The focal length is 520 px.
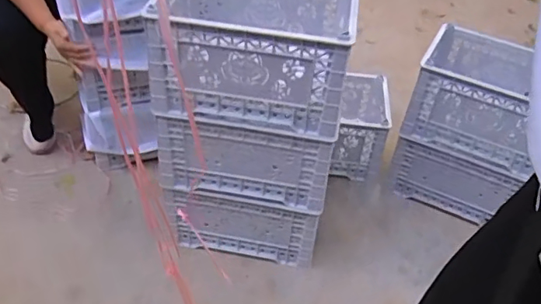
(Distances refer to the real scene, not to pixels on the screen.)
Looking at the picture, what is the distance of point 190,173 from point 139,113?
384 mm

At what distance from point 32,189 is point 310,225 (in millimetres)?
861

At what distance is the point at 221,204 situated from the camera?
4.343 ft

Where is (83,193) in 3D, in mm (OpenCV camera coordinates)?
(-570, 126, 1598)

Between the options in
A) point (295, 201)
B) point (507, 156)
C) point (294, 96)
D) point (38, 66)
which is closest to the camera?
point (294, 96)

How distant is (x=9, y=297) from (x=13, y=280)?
69 millimetres

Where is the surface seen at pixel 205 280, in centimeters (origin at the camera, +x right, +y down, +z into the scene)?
(-16.9, 33.5, 135.6)

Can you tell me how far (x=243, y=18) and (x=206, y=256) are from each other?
0.631m

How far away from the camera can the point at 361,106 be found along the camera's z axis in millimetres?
1748

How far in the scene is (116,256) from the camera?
56.50 inches

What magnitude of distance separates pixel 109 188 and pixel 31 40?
0.476 m

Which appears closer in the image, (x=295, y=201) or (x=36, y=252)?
(x=295, y=201)

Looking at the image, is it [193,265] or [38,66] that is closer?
[193,265]

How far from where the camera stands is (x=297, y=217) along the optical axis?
1303 millimetres

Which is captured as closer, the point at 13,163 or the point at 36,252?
the point at 36,252

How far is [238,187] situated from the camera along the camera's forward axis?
1279 mm

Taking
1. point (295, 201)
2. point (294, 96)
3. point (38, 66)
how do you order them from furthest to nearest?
point (38, 66)
point (295, 201)
point (294, 96)

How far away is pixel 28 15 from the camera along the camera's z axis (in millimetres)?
1440

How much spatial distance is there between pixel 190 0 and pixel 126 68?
0.310 meters

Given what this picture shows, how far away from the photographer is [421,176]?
1570 millimetres

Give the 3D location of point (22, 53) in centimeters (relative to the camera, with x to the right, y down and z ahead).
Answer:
(-70.5, -27.9, 150.0)

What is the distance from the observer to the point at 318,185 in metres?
1.224

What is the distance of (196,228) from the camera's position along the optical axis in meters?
1.385
